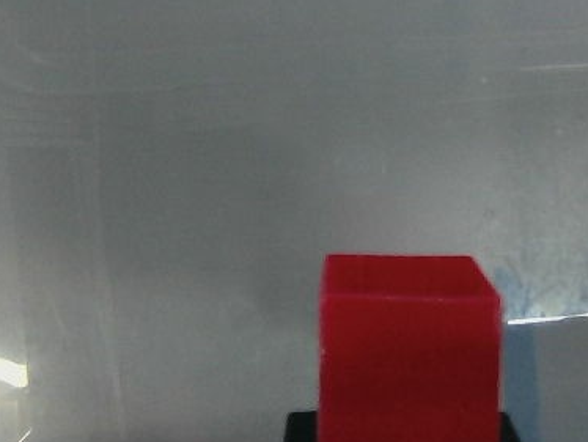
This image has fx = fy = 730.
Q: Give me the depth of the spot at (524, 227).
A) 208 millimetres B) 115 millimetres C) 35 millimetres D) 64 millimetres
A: A
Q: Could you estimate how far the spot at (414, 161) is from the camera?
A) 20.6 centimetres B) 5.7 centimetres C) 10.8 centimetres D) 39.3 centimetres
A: A
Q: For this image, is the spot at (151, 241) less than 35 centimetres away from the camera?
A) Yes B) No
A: A
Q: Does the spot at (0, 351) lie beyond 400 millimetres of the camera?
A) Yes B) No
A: B
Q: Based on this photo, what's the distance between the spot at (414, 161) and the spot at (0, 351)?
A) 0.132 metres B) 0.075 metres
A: A
